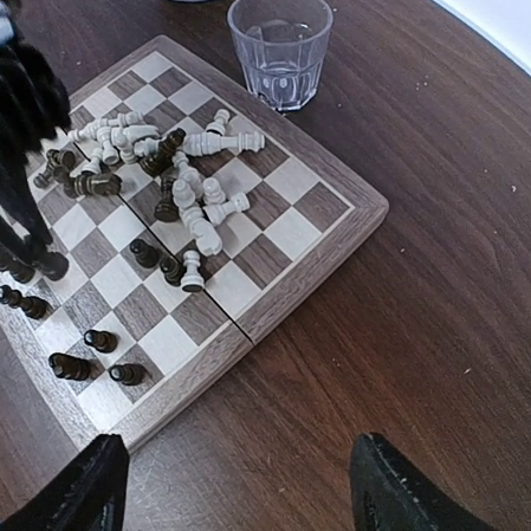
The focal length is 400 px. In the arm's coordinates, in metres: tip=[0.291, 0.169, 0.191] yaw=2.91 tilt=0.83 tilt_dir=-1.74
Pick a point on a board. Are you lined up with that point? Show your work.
Board: pixel (313, 212)
Spot straight below the gripper: (258, 427)
Error right in the image ≈ 0.045 m
Error up in the image ≈ 0.147 m
Image right, in the arm's axes = (cos(yaw), sin(yaw)) = (cos(2.91), sin(2.91)) = (-0.973, 0.230)
Image up, in the arm's axes = (-sin(yaw), cos(yaw)) = (-0.230, -0.973)
Move = error right × image right + error up × image up = 0.045 × (-0.973, 0.230) + 0.147 × (-0.230, -0.973) = (-0.078, -0.133) m
New position = tip + move = (0.291, 0.169) + (-0.078, -0.133) = (0.213, 0.036) m
Distance to move = √((-0.078)² + (-0.133)²) = 0.154 m
Lined up (within 0.02 m)? 0.154 ≥ 0.02, so no
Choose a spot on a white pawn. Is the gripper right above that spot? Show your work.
White pawn: pixel (193, 283)
Spot straight below the gripper: (258, 427)
Error right in the image ≈ -0.039 m
Error up in the image ≈ 0.094 m
Image right, in the arm's axes = (cos(yaw), sin(yaw)) = (cos(2.91), sin(2.91)) = (-0.973, 0.230)
Image up, in the arm's axes = (-sin(yaw), cos(yaw)) = (-0.230, -0.973)
Move = error right × image right + error up × image up = -0.039 × (-0.973, 0.230) + 0.094 × (-0.230, -0.973) = (0.016, -0.100) m
New position = tip + move = (0.291, 0.169) + (0.016, -0.100) = (0.307, 0.069) m
Distance to move = √(0.016² + (-0.100)²) = 0.101 m
Lined up (within 0.02 m)? 0.101 ≥ 0.02, so no
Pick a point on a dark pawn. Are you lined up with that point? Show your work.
Dark pawn: pixel (127, 374)
Spot straight below the gripper: (258, 427)
Error right in the image ≈ -0.080 m
Error up in the image ≈ 0.035 m
Image right, in the arm's axes = (cos(yaw), sin(yaw)) = (cos(2.91), sin(2.91)) = (-0.973, 0.230)
Image up, in the arm's axes = (-sin(yaw), cos(yaw)) = (-0.230, -0.973)
Move = error right × image right + error up × image up = -0.080 × (-0.973, 0.230) + 0.035 × (-0.230, -0.973) = (0.070, -0.052) m
New position = tip + move = (0.291, 0.169) + (0.070, -0.052) = (0.361, 0.117) m
Distance to move = √(0.070² + (-0.052)²) = 0.087 m
Lined up (within 0.02 m)? 0.087 ≥ 0.02, so no
